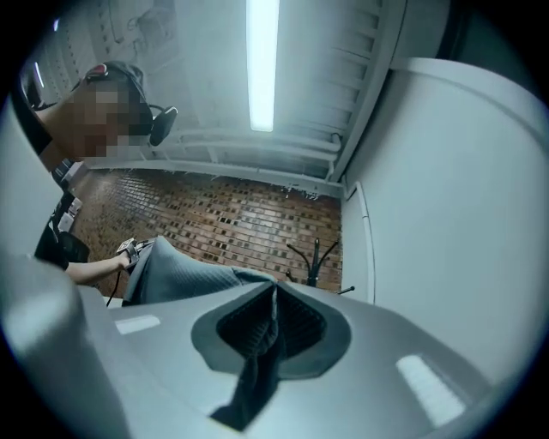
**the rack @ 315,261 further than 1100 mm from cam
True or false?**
false

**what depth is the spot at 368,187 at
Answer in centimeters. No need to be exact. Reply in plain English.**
In this image, the depth of the spot at 368,187 is roughly 86 cm.

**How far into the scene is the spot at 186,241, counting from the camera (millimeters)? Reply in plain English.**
From where the picture was taken, the spot at 186,241 is about 1059 mm away.

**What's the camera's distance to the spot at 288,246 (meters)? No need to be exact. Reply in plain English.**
The spot at 288,246 lies at roughly 0.72 m from the camera.

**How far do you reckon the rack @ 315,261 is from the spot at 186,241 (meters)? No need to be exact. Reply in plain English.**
distance from the rack @ 315,261 to the spot at 186,241 is roughly 1.12 m

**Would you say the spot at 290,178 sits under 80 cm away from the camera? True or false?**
false

